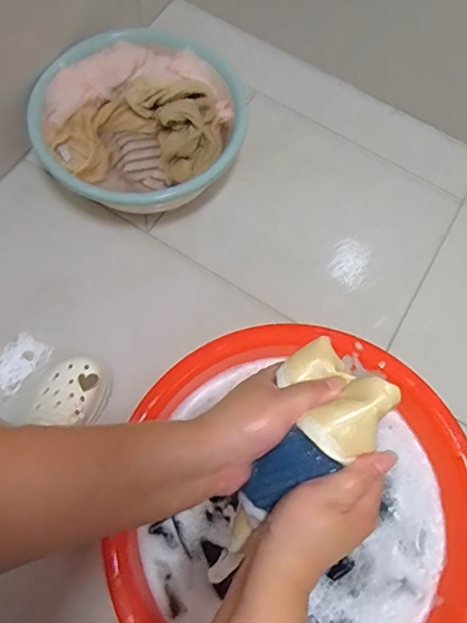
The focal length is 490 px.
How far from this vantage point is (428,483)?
27.04 inches

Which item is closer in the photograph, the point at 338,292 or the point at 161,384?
the point at 161,384

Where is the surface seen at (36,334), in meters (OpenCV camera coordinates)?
(-0.384, 0.044, 0.947)

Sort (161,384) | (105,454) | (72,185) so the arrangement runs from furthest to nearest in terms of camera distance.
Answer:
(72,185), (161,384), (105,454)

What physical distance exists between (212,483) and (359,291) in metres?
0.671

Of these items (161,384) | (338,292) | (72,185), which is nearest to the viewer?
(161,384)

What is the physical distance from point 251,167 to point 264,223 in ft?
0.381

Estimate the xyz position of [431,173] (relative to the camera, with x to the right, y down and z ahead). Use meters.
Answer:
(0.412, -0.288, 1.019)

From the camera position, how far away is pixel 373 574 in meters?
0.649

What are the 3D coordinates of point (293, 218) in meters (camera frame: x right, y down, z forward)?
(0.119, -0.186, 0.970)

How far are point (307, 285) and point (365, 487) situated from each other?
638mm

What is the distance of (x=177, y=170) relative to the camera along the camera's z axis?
33.46 inches

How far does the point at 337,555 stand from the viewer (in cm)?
33.2

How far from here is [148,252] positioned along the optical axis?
963 mm

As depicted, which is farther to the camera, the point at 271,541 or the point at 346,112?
the point at 346,112

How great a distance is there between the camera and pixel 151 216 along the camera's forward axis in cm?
94.6

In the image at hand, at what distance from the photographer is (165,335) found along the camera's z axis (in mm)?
968

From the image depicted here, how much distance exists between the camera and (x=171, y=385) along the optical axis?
654 mm

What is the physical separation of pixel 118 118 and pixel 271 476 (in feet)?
2.453

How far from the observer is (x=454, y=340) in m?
0.917

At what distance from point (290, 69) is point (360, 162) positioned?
0.790ft

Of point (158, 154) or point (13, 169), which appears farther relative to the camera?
point (13, 169)

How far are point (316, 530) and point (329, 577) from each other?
381 millimetres
